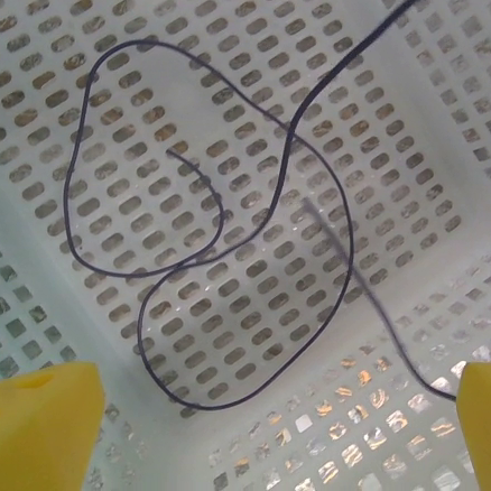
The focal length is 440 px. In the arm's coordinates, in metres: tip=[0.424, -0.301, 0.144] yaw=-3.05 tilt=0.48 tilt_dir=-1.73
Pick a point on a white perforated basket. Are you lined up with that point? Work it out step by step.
White perforated basket: pixel (10, 323)
Where the gripper would land: (247, 302)
Gap right in the picture ≈ -0.093 m
Gap up in the picture ≈ -0.002 m
Picture right, in the arm's axes = (cos(yaw), sin(yaw)) = (cos(-3.05), sin(-3.05)) = (-0.996, -0.091)
Picture up, in the arm's axes = (-sin(yaw), cos(yaw)) = (0.091, -0.996)
Move = gap right × picture right + gap up × picture up = -0.093 × (-0.996, -0.091) + (-0.002) × (0.091, -0.996) = (0.092, 0.010) m
Target = tip + move = (0.424, -0.301) + (0.092, 0.010) = (0.516, -0.291) m
Distance to move = √(0.092² + 0.010²) = 0.093 m
Lined up (within 0.02 m)? 0.093 ≥ 0.02, so no
